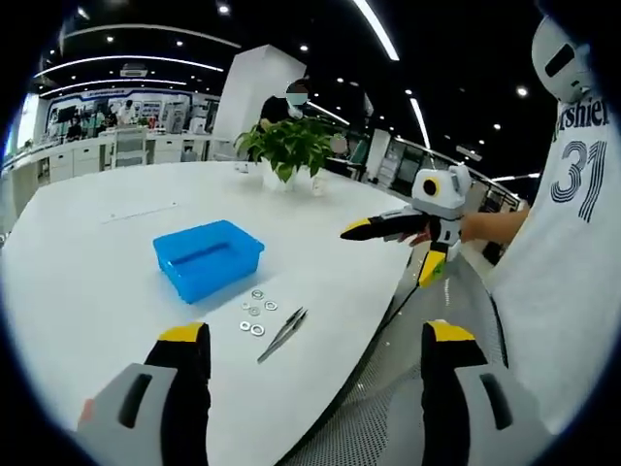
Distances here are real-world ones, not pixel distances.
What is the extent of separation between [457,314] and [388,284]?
0.701ft

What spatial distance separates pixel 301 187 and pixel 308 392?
0.926m

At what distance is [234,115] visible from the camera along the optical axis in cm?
273.9

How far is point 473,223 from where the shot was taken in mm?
285

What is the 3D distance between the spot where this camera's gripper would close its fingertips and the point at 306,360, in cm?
15.0

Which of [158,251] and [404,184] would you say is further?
[404,184]

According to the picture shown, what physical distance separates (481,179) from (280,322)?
6.747 m

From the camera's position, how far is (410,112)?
149.55 inches

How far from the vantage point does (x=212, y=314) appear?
245 millimetres

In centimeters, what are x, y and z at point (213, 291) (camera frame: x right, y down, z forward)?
(-15.4, 8.8, 28.0)

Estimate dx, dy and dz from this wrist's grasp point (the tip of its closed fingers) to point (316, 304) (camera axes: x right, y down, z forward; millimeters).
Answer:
(1, 57, 211)

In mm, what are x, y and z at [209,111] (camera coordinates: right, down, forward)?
(-2311, -2715, 3485)

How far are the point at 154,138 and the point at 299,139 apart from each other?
2317mm

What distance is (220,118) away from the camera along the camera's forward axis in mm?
2859

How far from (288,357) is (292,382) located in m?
0.037

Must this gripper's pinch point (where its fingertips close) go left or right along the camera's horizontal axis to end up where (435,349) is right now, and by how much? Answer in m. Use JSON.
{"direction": "right", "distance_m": 0.051}

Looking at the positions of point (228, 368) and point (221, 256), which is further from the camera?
point (221, 256)

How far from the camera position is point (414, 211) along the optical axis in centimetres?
27.9

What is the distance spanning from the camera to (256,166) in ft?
4.031

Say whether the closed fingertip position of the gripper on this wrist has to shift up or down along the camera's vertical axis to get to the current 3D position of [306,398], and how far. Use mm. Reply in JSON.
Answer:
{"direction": "down", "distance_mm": 125}

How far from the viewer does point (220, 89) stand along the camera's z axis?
326.9 cm

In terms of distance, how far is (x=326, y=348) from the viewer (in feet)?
0.823

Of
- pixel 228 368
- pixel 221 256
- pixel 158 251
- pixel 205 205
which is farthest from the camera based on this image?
pixel 205 205

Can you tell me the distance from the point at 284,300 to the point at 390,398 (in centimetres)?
21.7

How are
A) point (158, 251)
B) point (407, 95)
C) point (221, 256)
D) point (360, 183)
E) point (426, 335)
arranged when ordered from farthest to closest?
point (407, 95), point (360, 183), point (221, 256), point (158, 251), point (426, 335)

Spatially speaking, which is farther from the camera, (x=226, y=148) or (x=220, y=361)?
(x=226, y=148)

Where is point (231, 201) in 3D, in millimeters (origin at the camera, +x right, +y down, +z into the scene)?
(-265, -106, 615)
